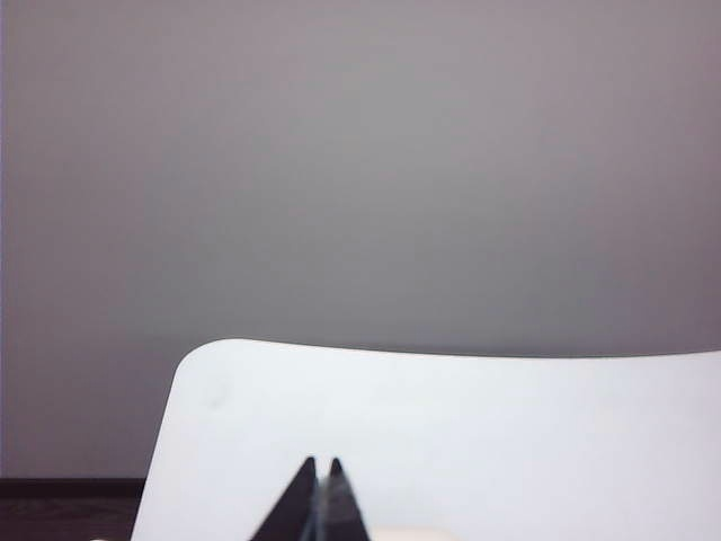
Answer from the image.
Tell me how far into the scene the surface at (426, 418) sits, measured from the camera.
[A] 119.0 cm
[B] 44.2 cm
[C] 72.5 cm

B

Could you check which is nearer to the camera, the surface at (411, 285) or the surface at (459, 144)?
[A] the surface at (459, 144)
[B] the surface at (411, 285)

A

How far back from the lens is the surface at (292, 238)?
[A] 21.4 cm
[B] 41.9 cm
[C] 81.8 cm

C

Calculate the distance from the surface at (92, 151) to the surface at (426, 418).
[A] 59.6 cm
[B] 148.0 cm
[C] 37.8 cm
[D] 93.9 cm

A

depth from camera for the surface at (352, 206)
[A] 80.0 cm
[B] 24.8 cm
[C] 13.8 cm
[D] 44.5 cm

A

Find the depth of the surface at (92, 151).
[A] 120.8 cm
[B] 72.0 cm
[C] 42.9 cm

B

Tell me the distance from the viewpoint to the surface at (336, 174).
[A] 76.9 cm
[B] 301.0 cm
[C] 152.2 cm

A

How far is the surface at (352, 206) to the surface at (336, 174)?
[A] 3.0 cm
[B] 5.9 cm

B

